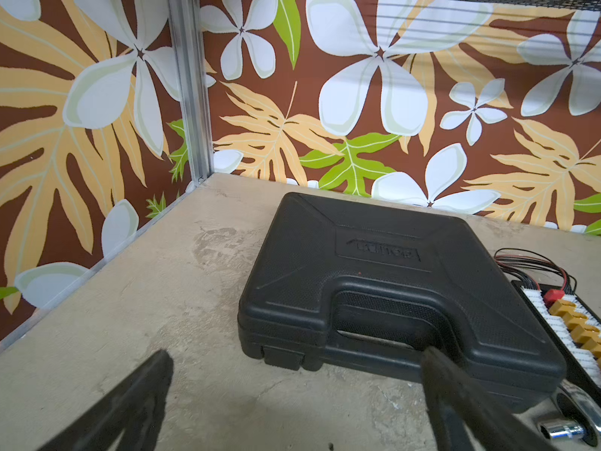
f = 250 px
| depth reading for pixel column 284, row 385 | 0.202 m. |
| range to pixel column 27, row 277 | 0.260 m. |
| range to pixel column 267, row 352 | 0.198 m. |
| camera-to-pixel column 115, row 38 distance | 0.305 m. |
| lens-to-pixel column 548, row 262 distance | 0.313 m. |
| pixel column 189, row 216 to pixel column 284, row 385 dist | 0.264 m. |
